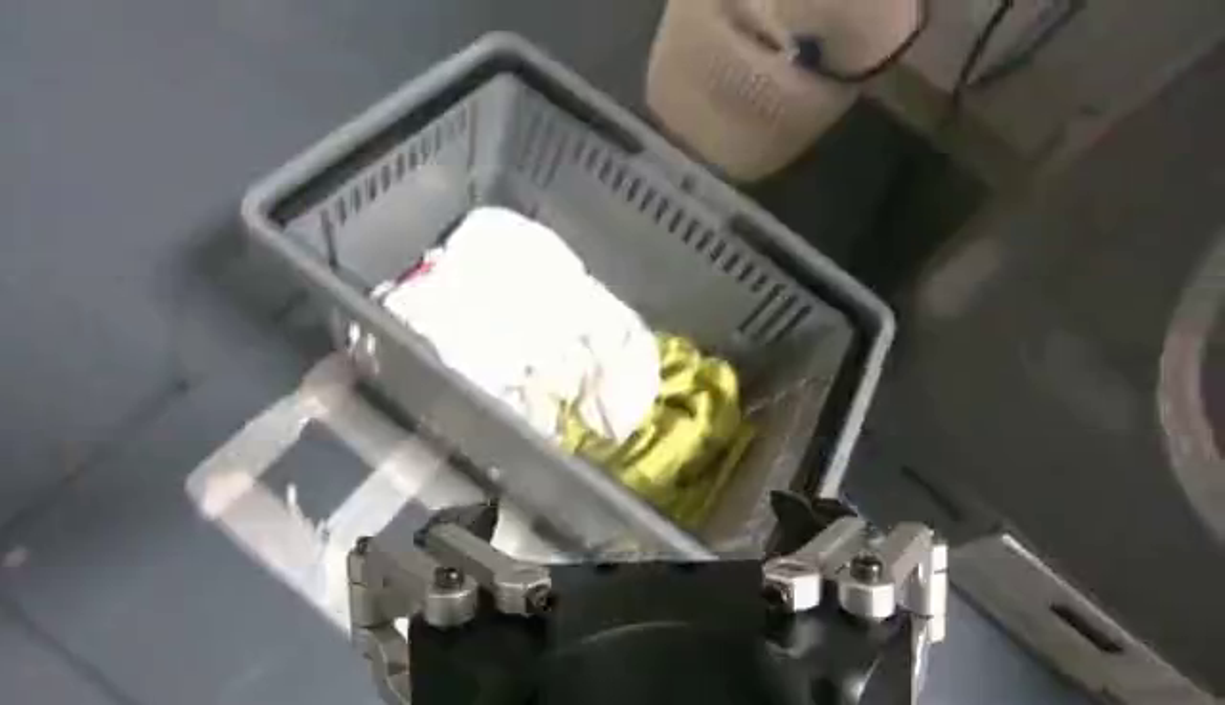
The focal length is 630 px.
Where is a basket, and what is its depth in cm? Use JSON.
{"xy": [494, 133], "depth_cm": 59.3}
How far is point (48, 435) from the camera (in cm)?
50.4
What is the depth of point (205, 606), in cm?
48.0
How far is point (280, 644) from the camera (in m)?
0.483
